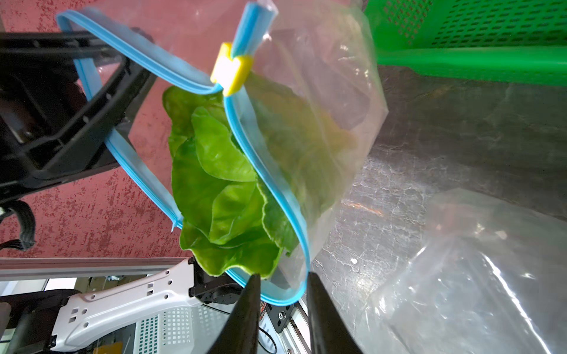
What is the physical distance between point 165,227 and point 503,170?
727mm

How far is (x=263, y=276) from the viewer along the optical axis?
120mm

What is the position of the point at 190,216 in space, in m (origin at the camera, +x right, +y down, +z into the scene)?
(-0.058, 0.026, 0.128)

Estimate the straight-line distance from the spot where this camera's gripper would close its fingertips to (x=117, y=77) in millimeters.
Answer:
125

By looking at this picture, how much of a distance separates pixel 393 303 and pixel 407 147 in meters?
0.191

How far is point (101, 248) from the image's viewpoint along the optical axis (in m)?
0.538

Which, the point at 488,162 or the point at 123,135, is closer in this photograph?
the point at 123,135

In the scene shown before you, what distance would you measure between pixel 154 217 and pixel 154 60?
606 mm

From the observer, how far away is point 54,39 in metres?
0.093

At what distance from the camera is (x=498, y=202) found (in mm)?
200

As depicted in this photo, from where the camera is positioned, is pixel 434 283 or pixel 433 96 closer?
pixel 434 283

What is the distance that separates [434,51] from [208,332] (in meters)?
0.713

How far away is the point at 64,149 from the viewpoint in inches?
3.80

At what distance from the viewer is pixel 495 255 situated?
0.637 ft

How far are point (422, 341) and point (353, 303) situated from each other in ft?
0.271

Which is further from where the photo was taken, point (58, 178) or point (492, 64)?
point (492, 64)

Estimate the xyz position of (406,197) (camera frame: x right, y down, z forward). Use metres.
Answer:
(0.168, 0.030, 0.263)

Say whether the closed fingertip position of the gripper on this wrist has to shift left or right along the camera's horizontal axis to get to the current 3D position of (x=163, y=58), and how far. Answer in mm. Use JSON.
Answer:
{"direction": "left", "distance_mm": 53}

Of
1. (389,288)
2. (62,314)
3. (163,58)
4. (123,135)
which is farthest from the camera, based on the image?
(62,314)

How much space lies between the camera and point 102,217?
0.512 m

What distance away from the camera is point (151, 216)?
57.7cm

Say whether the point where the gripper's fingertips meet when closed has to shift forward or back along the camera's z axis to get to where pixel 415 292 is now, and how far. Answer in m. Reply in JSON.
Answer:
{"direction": "forward", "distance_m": 0.138}

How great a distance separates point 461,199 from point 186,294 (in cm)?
38.3

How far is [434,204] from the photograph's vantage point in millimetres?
239

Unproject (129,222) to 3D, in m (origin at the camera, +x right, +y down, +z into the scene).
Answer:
(-0.418, 0.128, 0.550)

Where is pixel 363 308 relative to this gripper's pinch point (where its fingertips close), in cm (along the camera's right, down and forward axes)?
(11.4, 12.2, 17.7)

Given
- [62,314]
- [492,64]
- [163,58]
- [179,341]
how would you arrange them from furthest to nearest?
[179,341], [62,314], [492,64], [163,58]
